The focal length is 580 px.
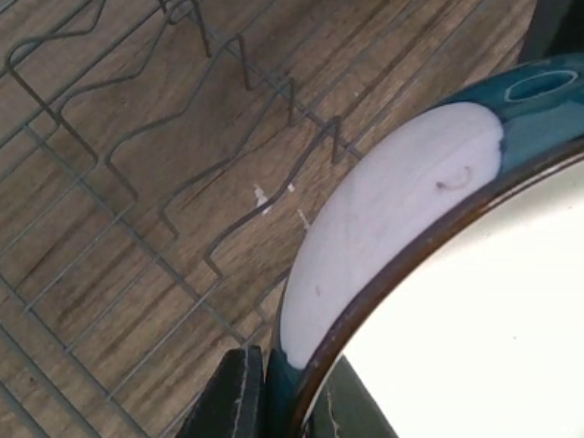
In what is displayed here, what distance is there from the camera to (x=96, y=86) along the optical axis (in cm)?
32.8

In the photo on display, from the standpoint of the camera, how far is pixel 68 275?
12.17 inches

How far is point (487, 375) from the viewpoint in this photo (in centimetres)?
10.7

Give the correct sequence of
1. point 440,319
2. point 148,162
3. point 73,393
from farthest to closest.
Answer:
1. point 148,162
2. point 73,393
3. point 440,319

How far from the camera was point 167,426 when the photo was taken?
0.294 metres

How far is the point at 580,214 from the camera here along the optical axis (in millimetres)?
100

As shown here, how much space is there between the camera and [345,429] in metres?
0.067

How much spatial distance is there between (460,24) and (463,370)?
0.931ft

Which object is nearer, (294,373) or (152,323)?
(294,373)

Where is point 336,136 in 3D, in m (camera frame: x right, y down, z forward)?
(0.025, -0.047, 0.323)

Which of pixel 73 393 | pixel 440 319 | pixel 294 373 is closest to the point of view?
pixel 294 373

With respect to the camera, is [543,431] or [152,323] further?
[152,323]

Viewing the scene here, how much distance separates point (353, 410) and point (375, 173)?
0.033 m

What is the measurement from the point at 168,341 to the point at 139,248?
52 mm

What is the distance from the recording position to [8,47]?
1.098 feet

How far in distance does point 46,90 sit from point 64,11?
5.3 centimetres

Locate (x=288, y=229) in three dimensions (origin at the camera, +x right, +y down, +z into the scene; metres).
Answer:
(-0.002, 0.005, 0.315)

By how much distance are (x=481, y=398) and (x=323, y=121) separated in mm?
237

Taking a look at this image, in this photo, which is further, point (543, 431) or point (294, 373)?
point (543, 431)

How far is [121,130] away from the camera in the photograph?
12.80 inches

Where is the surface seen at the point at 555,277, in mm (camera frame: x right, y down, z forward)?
(46, 10, 103)

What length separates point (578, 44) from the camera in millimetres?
119

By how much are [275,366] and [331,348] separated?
0.012m
